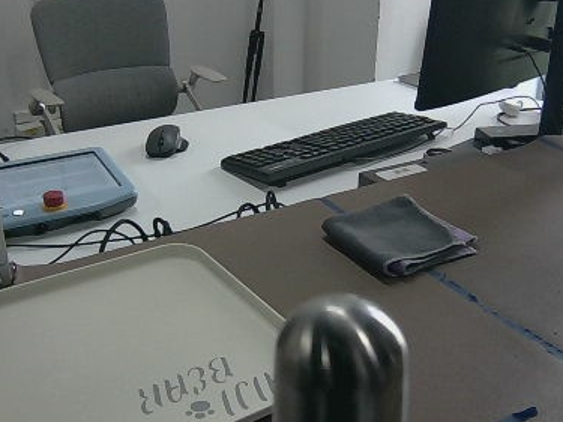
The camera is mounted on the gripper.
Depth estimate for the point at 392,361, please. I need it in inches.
around 4.5 inches
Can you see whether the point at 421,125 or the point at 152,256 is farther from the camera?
the point at 421,125
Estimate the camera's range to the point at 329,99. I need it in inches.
around 64.2 inches
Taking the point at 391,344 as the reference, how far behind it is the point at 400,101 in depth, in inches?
around 59.2 inches
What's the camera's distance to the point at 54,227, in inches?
around 39.4 inches
